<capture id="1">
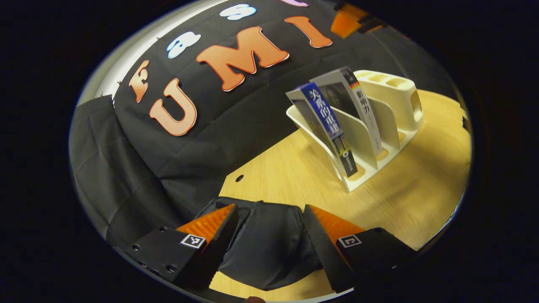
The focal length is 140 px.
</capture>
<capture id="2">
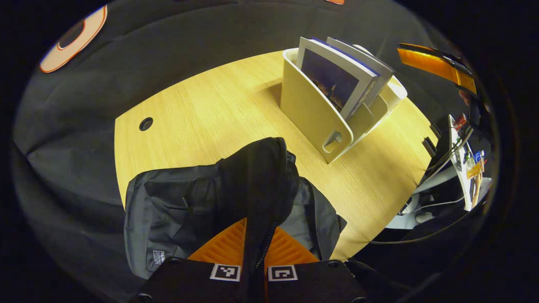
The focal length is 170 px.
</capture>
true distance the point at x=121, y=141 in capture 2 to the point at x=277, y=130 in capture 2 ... 54.5 cm.
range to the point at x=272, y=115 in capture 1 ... 67.1 cm.
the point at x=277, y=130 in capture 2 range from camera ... 43.0 cm.
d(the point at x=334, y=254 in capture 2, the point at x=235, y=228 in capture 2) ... 33.3 cm.
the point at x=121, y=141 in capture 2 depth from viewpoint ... 39.5 cm.
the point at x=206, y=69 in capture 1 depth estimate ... 53.0 cm.
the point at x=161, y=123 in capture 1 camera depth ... 65.6 cm.
